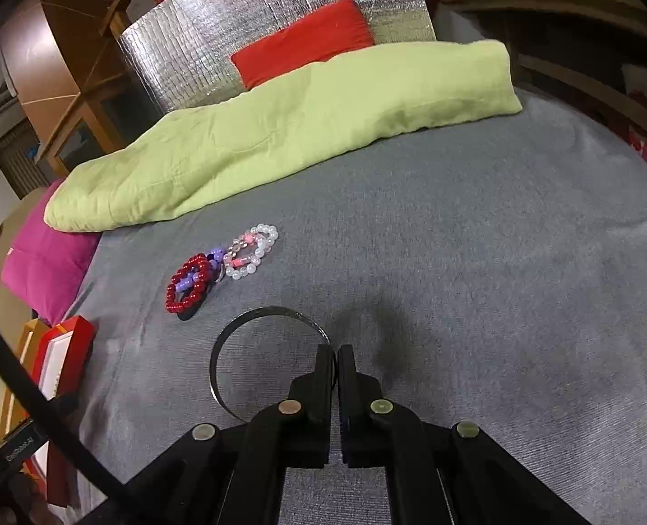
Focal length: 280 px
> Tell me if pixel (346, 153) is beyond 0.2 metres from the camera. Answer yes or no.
Yes.
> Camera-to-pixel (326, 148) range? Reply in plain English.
The photo places pixel (326, 148) at a depth of 0.304 metres.
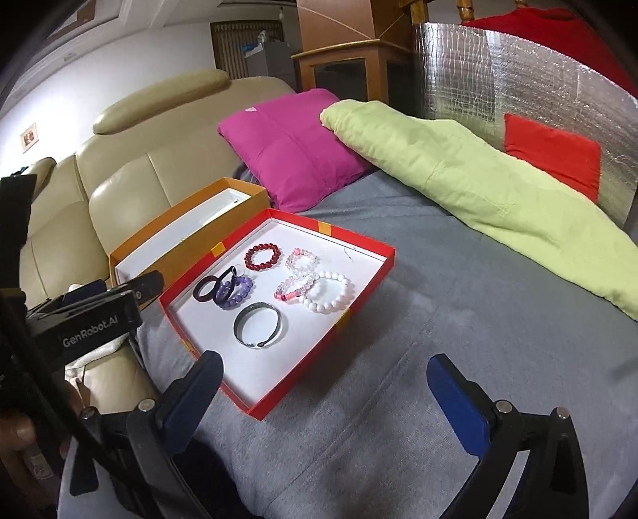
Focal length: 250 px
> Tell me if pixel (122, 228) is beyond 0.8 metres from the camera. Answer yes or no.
No.
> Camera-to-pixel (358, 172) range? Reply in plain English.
The photo places pixel (358, 172) at a depth of 0.516 metres.
